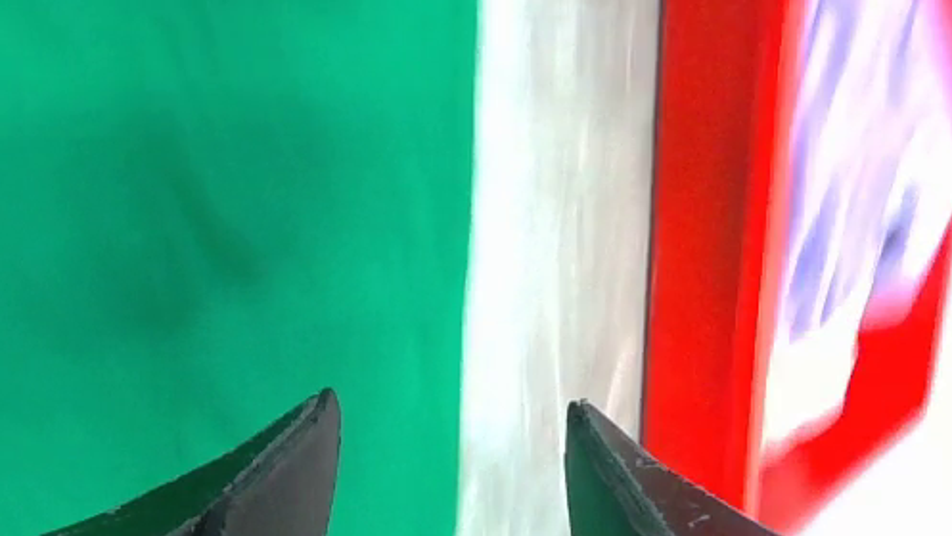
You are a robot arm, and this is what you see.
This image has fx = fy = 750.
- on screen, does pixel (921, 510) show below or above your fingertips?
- below
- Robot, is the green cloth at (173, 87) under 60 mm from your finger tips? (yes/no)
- no
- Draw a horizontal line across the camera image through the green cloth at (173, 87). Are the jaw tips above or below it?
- below
